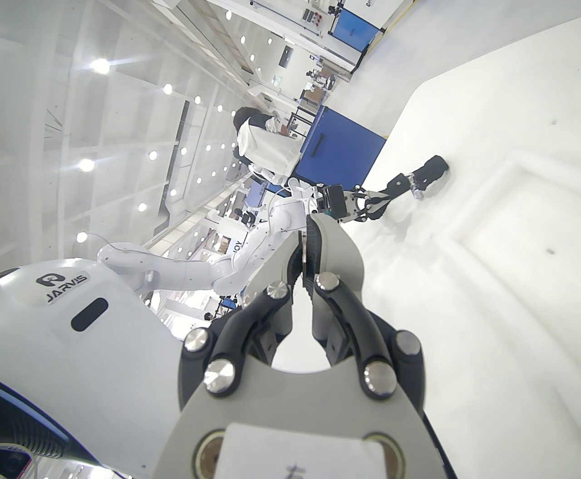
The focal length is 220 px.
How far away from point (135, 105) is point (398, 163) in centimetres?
548.7

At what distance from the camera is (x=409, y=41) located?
2738 millimetres

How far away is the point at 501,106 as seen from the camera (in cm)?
35.1

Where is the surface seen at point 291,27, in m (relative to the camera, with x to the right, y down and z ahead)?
(-0.062, -4.066, 4.158)

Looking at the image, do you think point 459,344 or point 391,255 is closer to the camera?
point 459,344

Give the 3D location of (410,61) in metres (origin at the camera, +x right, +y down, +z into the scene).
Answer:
(1.348, -2.003, 2.462)

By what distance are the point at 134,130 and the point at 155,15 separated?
2182 millimetres

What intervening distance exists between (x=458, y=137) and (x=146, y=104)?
5.780m

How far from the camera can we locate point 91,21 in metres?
2.822

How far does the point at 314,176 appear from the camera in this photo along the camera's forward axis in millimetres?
1332

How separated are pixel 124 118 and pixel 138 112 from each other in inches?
13.77

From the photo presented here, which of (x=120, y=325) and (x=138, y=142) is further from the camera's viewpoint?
(x=138, y=142)

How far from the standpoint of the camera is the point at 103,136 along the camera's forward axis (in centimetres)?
378.7

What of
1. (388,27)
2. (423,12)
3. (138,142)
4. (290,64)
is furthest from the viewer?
(290,64)

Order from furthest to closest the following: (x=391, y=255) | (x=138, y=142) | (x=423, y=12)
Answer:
(x=138, y=142), (x=423, y=12), (x=391, y=255)

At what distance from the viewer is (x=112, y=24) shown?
312.0 cm

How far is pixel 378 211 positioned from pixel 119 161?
18.093 ft

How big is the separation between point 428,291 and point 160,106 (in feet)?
20.095

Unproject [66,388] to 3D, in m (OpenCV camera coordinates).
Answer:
(-0.313, 0.215, 0.266)

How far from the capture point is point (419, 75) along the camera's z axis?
2099mm

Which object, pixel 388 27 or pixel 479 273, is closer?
pixel 479 273

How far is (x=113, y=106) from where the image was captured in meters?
3.740

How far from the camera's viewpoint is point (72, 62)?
286.7 cm
